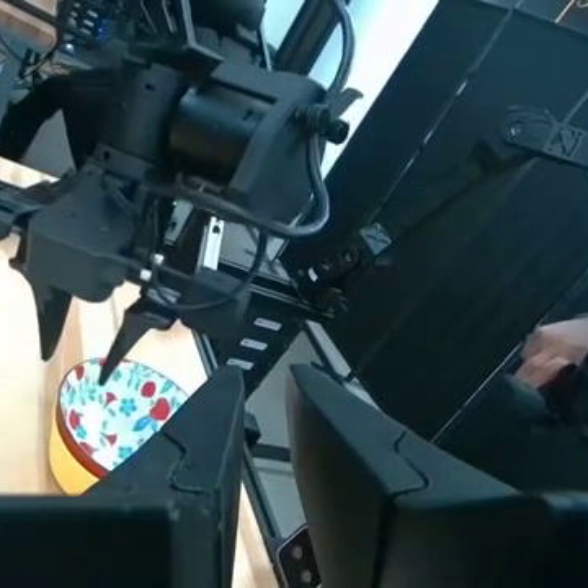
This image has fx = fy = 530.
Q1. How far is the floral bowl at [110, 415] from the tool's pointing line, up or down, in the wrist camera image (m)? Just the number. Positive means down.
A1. 0.183

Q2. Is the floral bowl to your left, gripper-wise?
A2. Yes.

